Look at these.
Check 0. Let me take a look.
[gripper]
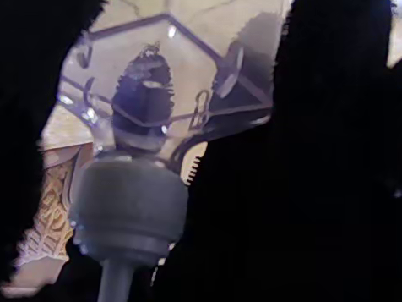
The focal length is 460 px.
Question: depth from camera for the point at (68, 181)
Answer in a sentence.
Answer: I'd say 76.3 cm.

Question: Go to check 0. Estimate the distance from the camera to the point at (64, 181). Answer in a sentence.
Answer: That's 76.6 cm.

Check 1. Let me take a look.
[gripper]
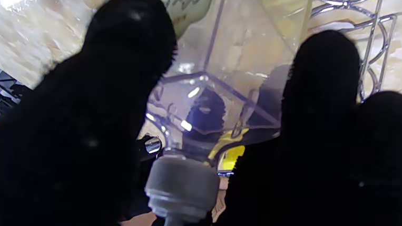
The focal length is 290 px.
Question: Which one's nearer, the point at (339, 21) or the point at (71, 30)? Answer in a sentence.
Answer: The nearer one is the point at (339, 21).

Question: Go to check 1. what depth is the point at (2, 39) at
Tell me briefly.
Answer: 57.7 cm, roughly.

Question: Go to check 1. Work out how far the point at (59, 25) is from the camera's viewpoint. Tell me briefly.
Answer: About 43.9 cm.

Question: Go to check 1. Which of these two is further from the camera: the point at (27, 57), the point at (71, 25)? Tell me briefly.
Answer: Farther: the point at (27, 57)

